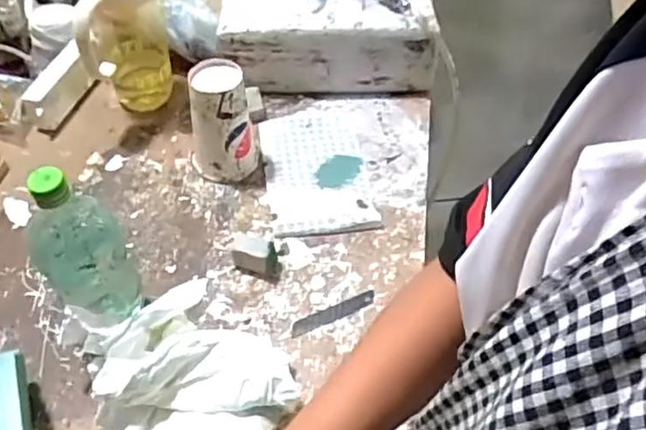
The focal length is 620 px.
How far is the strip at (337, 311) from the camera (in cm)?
66.0
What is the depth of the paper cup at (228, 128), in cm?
75.3
